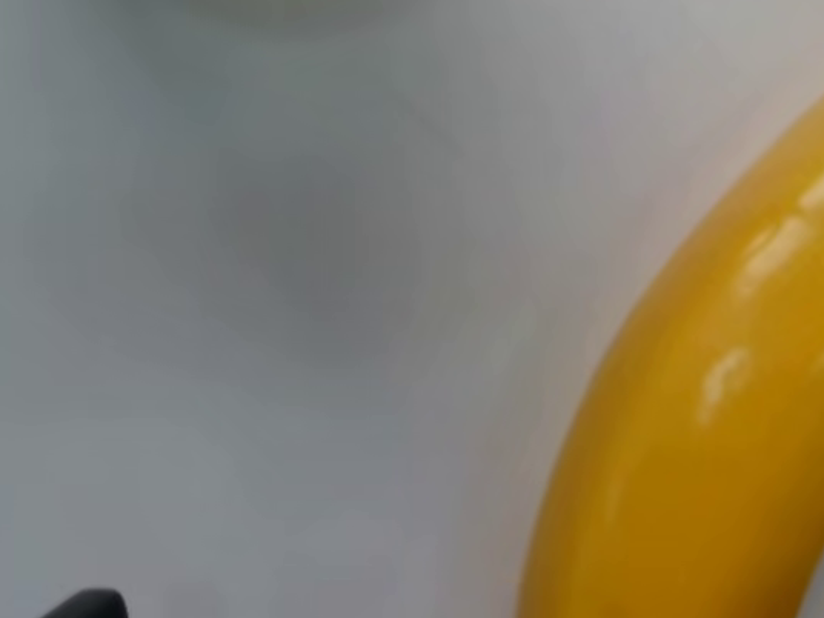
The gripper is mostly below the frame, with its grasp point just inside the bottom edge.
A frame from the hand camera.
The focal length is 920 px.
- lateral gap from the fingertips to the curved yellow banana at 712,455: 0.9 in to the right
